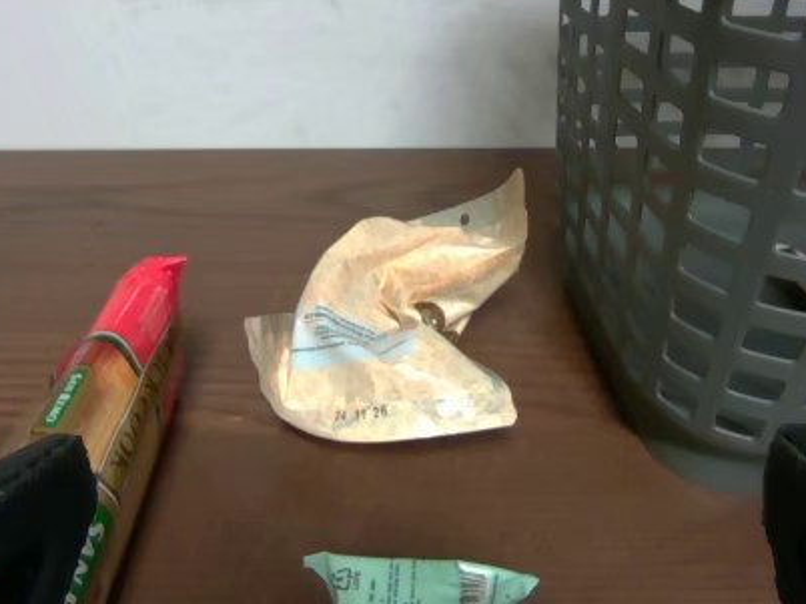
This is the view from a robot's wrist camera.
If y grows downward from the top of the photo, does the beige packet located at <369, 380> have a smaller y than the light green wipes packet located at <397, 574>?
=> yes
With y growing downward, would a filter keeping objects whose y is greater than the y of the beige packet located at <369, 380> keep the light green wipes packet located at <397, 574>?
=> yes
